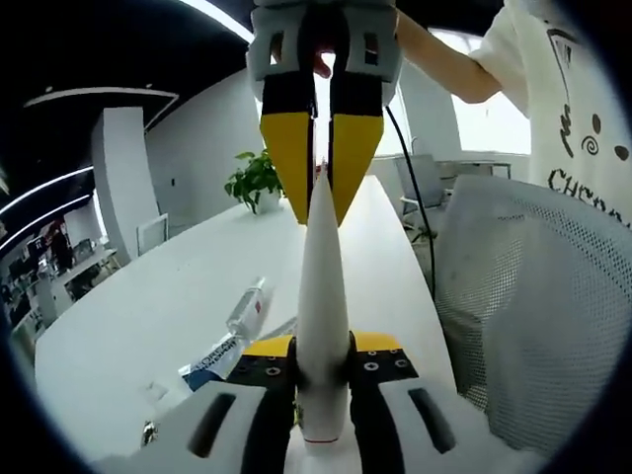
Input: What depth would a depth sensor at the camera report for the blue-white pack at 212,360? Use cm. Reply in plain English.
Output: It's about 19.9 cm away.
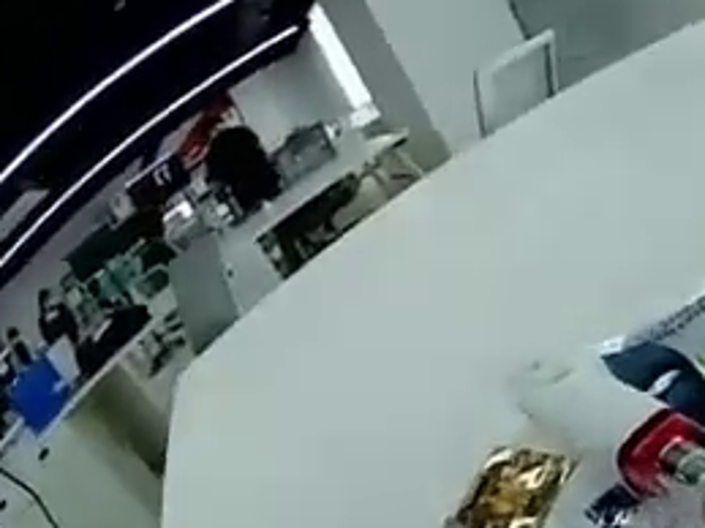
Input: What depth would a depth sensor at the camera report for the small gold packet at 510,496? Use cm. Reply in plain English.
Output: It's about 28.7 cm away.
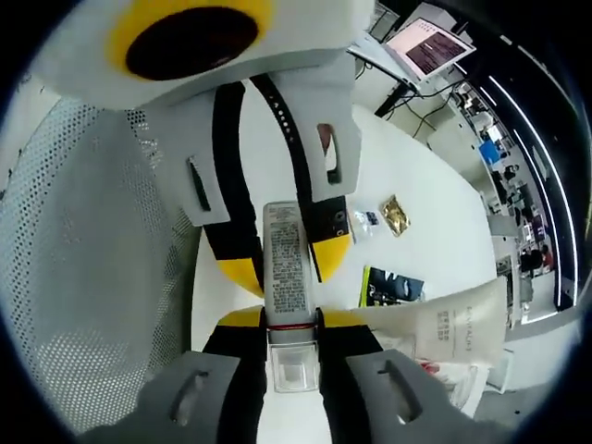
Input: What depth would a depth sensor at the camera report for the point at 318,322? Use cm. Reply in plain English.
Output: It's about 9.6 cm away.
